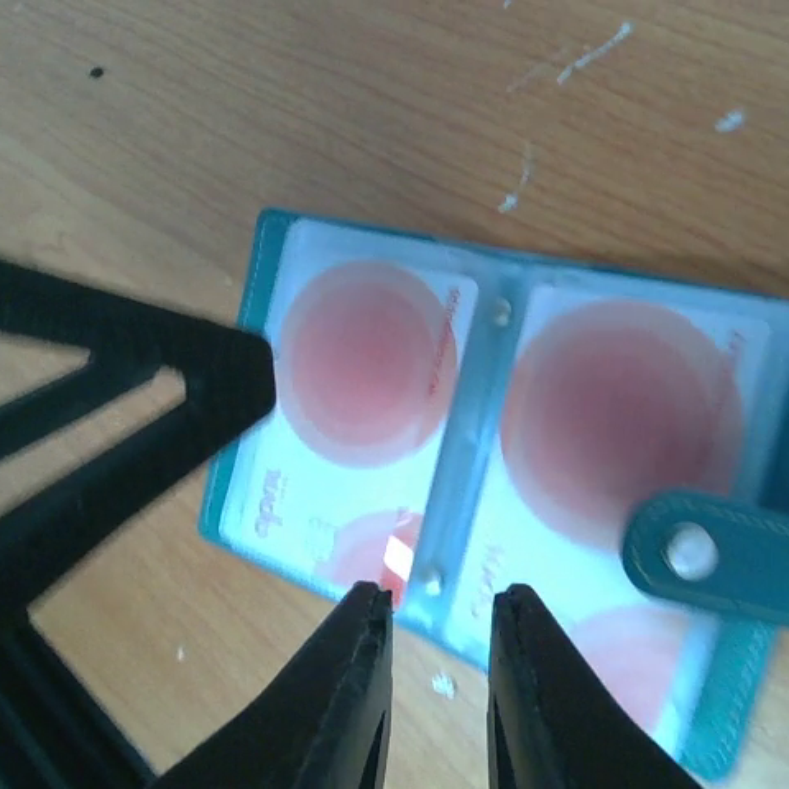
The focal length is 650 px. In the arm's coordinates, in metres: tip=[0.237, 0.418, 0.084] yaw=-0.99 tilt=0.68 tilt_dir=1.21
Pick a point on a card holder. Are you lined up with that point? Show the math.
Card holder: at (447, 502)
Spot straight below the gripper: (554, 547)
Gap right in the picture: about -0.028 m
Gap up in the picture: about 0.009 m
Picture right, in the arm's axes = (cos(yaw), sin(yaw)) = (cos(-0.99), sin(-0.99)) = (0.549, -0.836)
Picture up, in the arm's axes = (-sin(yaw), cos(yaw)) = (0.836, 0.549)
Move = gap right * picture right + gap up * picture up = -0.028 * (0.549, -0.836) + 0.009 * (0.836, 0.549) = (-0.008, 0.028) m
Goal = tip + move = (0.237, 0.418) + (-0.008, 0.028) = (0.229, 0.446) m
Length of the move = sqrt((-0.008)^2 + 0.028^2) = 0.029 m
Lined up (within 0.02 m)? 0.029 >= 0.02, so no
